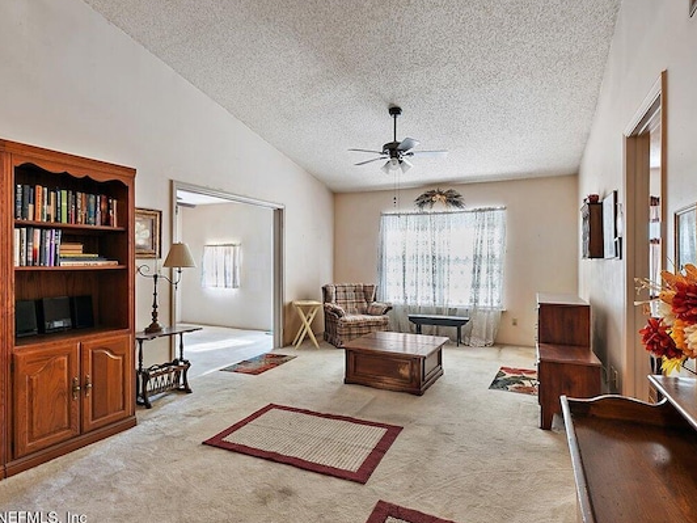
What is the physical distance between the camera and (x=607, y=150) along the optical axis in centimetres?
339

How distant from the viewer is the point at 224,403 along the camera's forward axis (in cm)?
374

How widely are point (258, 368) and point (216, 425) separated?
167 centimetres

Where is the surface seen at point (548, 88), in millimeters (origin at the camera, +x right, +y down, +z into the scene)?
(1920, -1657, 3818)

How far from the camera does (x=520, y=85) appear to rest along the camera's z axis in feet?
12.5

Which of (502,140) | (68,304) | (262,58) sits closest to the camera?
(68,304)

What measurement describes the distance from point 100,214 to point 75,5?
1778 mm

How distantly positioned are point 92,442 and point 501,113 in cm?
473

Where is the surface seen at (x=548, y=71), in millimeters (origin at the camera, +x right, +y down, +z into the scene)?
(1795, -1702, 3571)

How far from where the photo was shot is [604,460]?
116 cm

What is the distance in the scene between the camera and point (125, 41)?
3.80 metres

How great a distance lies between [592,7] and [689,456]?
3.06 m

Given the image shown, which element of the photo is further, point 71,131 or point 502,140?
point 502,140

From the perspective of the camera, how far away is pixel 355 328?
5902 millimetres

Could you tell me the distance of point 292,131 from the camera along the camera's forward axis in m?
5.29

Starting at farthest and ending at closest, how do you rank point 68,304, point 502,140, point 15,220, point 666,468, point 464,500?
1. point 502,140
2. point 68,304
3. point 15,220
4. point 464,500
5. point 666,468

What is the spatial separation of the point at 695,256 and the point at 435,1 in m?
2.46

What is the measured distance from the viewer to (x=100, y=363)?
9.86ft

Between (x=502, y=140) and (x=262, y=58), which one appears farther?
(x=502, y=140)

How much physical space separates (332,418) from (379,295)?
3.87 meters

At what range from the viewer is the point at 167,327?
13.7ft

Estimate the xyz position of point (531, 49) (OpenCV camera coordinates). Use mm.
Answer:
(1520, -1759, 3308)

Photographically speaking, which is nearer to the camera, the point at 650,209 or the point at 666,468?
the point at 666,468
